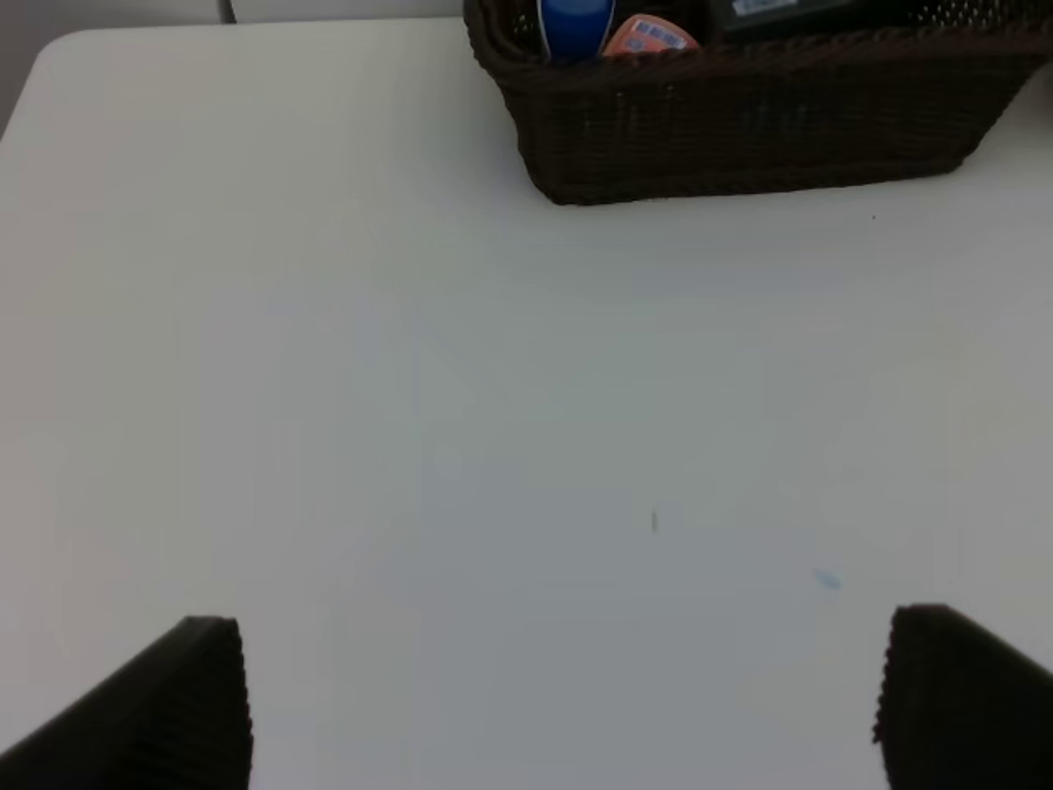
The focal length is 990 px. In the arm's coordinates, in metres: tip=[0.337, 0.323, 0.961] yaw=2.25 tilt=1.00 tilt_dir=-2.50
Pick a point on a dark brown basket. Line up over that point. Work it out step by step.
Dark brown basket: at (894, 102)
Where the gripper would land: below the image
Gap right in the image ≈ 0.170 m
Gap up in the image ≈ 0.322 m
Image right, in the arm's axes = (cos(yaw), sin(yaw)) = (cos(2.25), sin(2.25)) = (-0.628, 0.778)
Image up, in the arm's axes = (-sin(yaw), cos(yaw)) = (-0.778, -0.628)
Move = gap right × image right + gap up × image up = 0.170 × (-0.628, 0.778) + 0.322 × (-0.778, -0.628) = (-0.357, -0.070) m
Target = tip + move = (0.337, 0.323) + (-0.357, -0.070) = (-0.020, 0.253) m
Length of the move = √((-0.357)² + (-0.070)²) = 0.364 m
Already lined up (within 0.02 m)? 0.364 ≥ 0.02, so no
